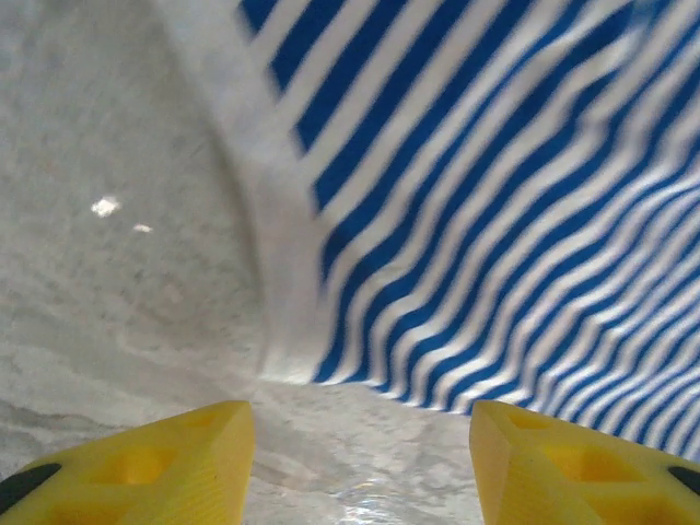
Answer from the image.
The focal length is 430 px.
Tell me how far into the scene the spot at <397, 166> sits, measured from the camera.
About 9.3 cm
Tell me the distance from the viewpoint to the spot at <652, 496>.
About 5.7 cm
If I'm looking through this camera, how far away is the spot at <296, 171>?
About 9.1 cm
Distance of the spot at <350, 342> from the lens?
About 11.4 cm
